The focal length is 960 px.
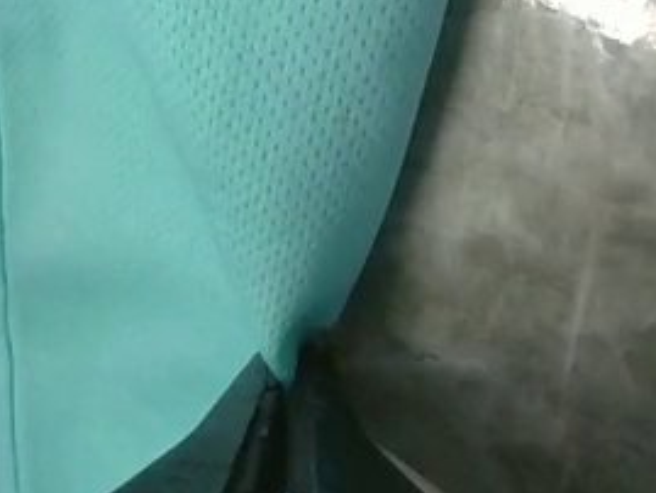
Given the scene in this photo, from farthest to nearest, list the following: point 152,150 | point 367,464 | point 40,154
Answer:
point 40,154 → point 152,150 → point 367,464

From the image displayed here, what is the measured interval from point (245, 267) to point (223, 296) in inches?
0.92

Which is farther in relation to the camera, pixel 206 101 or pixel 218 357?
pixel 218 357

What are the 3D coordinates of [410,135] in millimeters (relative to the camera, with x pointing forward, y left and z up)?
(116, -10, 13)

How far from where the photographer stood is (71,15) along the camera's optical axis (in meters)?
0.156

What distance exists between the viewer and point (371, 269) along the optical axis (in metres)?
0.132

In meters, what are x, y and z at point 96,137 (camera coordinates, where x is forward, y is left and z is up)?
(0.165, 0.040, 0.019)

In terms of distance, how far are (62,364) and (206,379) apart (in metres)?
0.057

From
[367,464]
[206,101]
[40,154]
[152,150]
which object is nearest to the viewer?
[367,464]

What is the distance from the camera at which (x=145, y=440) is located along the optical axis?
19.6 cm

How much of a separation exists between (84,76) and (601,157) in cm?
9.5

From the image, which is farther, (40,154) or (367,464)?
(40,154)

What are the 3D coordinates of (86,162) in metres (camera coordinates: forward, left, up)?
(0.169, 0.043, 0.015)

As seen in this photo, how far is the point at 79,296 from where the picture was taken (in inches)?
7.55

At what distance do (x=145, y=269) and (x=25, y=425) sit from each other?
0.095m

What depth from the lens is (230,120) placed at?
12.4 centimetres

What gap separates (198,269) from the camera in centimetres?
15.7

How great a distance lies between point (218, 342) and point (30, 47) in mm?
62

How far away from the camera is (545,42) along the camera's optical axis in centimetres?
9.8

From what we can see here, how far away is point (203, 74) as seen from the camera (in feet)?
0.406

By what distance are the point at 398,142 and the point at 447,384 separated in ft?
0.115

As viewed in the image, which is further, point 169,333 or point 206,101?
point 169,333

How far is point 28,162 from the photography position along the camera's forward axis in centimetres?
18.5
